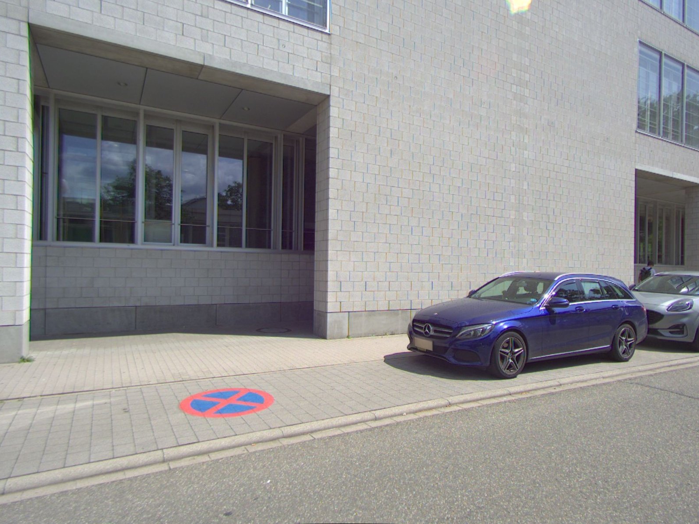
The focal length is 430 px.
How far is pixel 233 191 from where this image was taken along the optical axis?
61.1ft

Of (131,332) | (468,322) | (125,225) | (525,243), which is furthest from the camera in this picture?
(525,243)

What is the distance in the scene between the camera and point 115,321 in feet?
29.8

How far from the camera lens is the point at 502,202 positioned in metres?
11.2

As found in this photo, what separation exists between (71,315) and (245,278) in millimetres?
3621

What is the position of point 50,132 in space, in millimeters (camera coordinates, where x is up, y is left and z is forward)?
(2538, 6117, 8813)

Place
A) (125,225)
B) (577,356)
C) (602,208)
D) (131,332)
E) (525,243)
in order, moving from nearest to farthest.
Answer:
(577,356) < (131,332) < (125,225) < (525,243) < (602,208)

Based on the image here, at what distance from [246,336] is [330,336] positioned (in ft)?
5.36

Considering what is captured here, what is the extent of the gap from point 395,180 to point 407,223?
37.5 inches

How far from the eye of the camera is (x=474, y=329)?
6.04 metres

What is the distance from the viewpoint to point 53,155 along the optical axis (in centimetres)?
898

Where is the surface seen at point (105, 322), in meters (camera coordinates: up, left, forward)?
(-1.22, 5.09, 8.98)

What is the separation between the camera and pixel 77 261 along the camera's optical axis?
8.75 meters

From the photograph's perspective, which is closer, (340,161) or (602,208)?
(340,161)

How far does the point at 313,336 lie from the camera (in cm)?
833

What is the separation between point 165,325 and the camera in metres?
9.18

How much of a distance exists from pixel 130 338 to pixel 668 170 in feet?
58.5

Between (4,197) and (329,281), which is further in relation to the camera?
(329,281)

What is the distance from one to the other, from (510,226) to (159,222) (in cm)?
880

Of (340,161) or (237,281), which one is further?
(237,281)

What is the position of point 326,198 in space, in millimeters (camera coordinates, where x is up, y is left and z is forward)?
(1236, 457, 8641)

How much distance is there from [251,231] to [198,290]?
3976mm

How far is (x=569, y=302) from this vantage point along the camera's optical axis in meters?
6.75
